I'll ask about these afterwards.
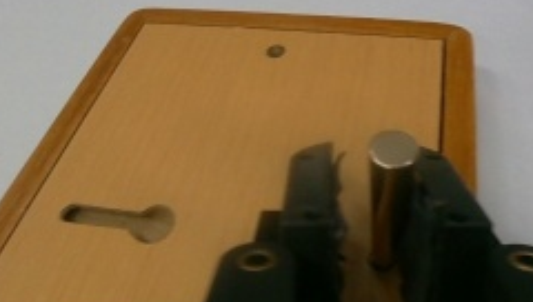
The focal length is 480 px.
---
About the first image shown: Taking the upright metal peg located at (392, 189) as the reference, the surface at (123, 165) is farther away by 6.4 cm.
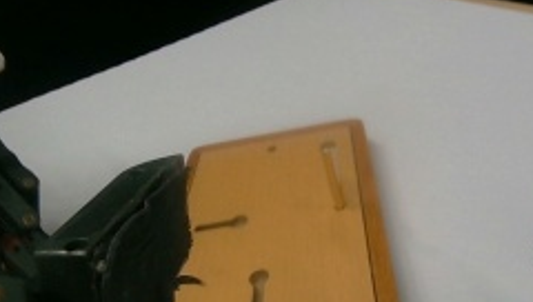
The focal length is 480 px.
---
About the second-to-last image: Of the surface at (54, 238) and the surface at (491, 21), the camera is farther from the surface at (491, 21).
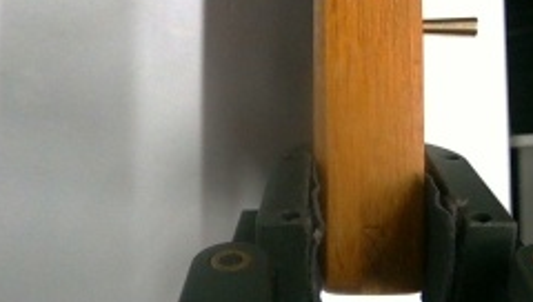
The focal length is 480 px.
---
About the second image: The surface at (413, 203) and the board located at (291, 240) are 7.9 cm apart.
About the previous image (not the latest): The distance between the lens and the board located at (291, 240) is 24.4 cm.
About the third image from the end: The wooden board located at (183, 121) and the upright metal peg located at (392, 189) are 8.4 cm apart.
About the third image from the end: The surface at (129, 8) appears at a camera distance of 22.2 cm.
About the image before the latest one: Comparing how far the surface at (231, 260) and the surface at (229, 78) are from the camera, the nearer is the surface at (231, 260).
